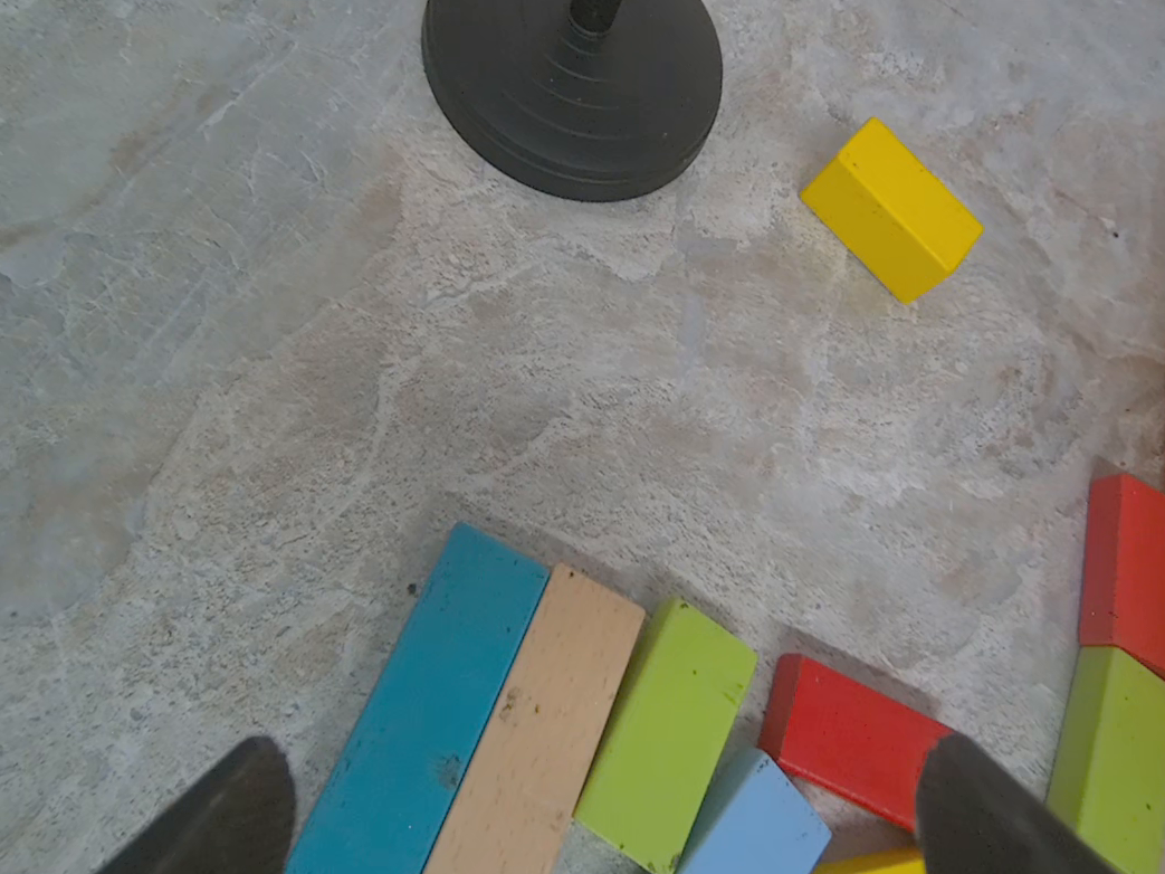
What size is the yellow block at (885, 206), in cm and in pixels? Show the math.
Actual span: about 5.5 cm
Edge pixels: (836, 156), (951, 273)
Span in the image = sqrt((951 - 836)^2 + (273 - 156)^2) = 164 px
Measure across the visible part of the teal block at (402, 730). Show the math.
Actual span: about 2.8 cm
Edge pixels: (362, 713), (469, 760)
Span in the image = sqrt((469 - 362)^2 + (760 - 713)^2) = 117 px
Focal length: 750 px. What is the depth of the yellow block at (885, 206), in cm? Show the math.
Distance from the camera = focal length * actual span / span in the image = 750 * 5.5 / 164 = 25.2 cm
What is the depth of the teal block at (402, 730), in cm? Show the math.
Distance from the camera = focal length * actual span / span in the image = 750 * 2.8 / 117 = 17.9 cm
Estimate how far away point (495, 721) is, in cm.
18.7
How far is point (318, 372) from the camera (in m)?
0.21
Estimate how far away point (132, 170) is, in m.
0.22
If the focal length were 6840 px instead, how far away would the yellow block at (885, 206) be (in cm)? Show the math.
Distance from the camera = focal length * actual span / span in the image = 6840 * 5.5 / 164 = 229.4 cm
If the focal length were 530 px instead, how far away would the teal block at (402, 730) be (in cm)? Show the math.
Distance from the camera = focal length * actual span / span in the image = 530 * 2.8 / 117 = 12.7 cm
